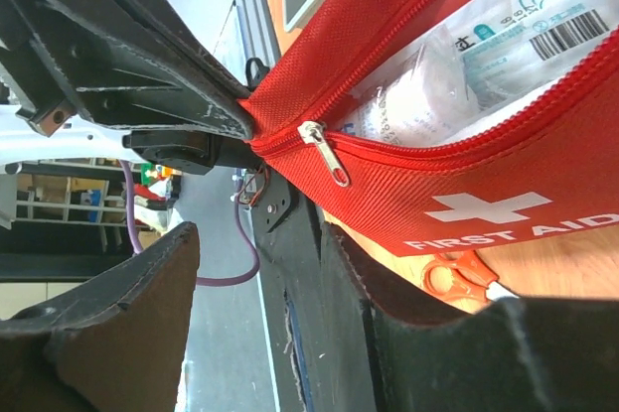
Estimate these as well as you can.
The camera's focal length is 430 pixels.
Operator: Suppose you drive the end effector forward by 1 centimetre. Would you still come up short of the small orange-handled scissors at [476, 286]? Reply YES or NO.
Robot: YES.
Operator: How far is the red first-aid pouch at [584, 165] from my fingertips?
Robot: 10.1 centimetres.
Operator: How far left or right of the fingertips is the small orange-handled scissors at [476, 286]?
Robot: Right 11.5 centimetres.
